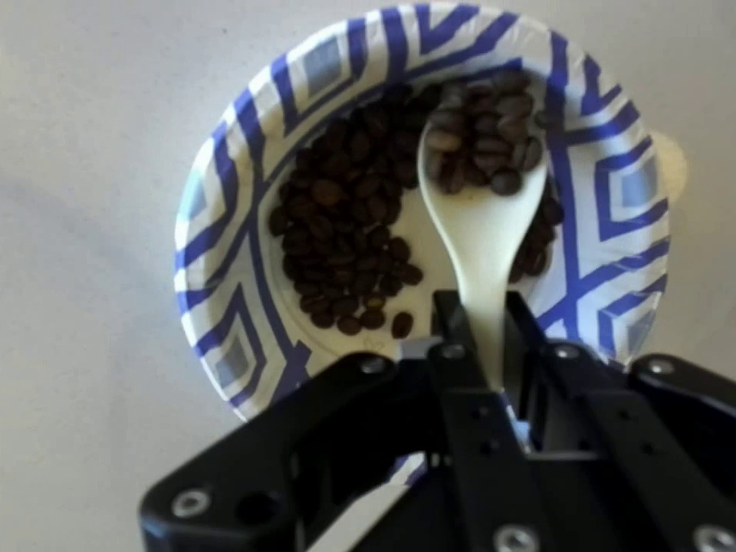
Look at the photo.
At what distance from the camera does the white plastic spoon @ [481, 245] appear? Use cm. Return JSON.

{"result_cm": 15.9}

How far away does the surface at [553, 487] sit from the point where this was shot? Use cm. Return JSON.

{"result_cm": 8.8}

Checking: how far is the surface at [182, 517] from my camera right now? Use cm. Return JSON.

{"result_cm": 8.1}

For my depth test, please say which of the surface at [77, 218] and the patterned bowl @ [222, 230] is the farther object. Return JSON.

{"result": "surface at [77, 218]"}

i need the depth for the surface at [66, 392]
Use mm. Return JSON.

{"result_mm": 202}

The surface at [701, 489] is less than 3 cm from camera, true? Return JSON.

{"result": false}

